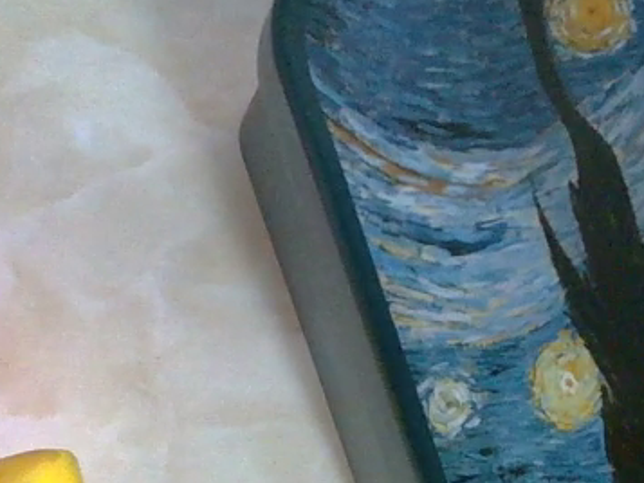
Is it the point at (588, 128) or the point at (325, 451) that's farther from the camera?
point at (325, 451)
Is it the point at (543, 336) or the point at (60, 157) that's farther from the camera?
point at (60, 157)
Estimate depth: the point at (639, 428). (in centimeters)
8.6
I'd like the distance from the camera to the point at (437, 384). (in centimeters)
8.1
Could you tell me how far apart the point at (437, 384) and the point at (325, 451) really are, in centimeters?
7.9
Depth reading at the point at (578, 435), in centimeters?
8.5
